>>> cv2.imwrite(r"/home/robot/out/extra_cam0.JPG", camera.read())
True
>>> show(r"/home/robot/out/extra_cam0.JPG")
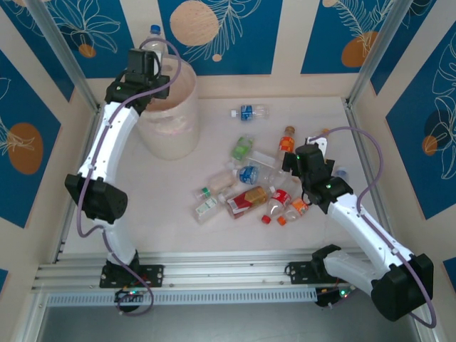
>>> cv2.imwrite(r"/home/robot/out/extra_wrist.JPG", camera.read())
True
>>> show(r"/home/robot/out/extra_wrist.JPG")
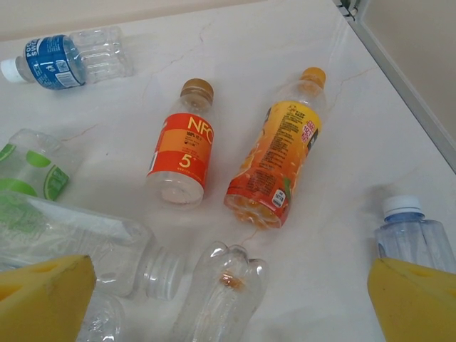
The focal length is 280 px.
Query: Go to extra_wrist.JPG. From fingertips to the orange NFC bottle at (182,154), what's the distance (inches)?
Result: 7.3
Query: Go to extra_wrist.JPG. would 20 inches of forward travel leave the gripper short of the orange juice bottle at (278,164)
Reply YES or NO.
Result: NO.
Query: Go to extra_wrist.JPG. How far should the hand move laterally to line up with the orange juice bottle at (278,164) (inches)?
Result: right: 1.8
